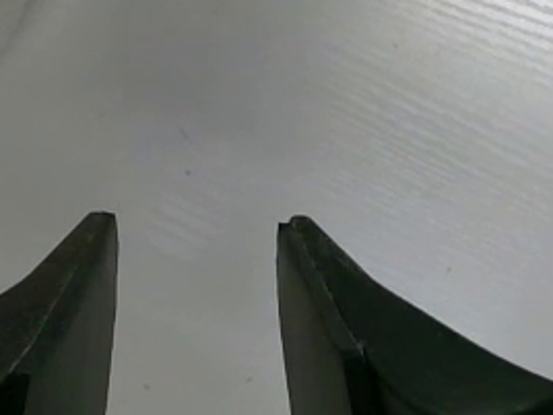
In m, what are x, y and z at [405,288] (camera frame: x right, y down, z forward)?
(0.047, 0.029, 0.310)

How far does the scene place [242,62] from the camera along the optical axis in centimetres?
28.0

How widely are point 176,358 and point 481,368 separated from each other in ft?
0.84

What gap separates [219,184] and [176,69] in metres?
0.05

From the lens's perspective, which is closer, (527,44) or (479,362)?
(479,362)

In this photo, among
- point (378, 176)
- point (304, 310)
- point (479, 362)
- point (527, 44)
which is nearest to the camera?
point (479, 362)

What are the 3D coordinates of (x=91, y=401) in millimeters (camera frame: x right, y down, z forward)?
(-26, 27, 116)

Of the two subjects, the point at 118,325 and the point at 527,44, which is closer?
the point at 527,44

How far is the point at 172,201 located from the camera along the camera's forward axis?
301mm

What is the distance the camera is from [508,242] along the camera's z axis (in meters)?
0.30

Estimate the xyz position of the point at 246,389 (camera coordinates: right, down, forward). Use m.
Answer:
(-0.012, 0.071, 0.331)

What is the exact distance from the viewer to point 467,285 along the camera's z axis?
30.8cm

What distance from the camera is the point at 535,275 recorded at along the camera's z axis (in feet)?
1.00

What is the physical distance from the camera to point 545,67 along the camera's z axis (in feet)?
0.90

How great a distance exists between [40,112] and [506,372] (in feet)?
0.79

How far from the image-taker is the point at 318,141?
0.29 meters

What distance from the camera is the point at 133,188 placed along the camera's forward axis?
0.984 feet

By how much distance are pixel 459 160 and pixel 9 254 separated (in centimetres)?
17.3

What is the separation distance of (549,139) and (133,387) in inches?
7.30

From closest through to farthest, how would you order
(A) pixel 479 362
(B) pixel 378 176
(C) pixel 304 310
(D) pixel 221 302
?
1. (A) pixel 479 362
2. (C) pixel 304 310
3. (B) pixel 378 176
4. (D) pixel 221 302

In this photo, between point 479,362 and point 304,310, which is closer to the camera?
point 479,362

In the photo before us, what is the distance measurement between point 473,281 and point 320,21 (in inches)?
4.38

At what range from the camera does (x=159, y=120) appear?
289mm
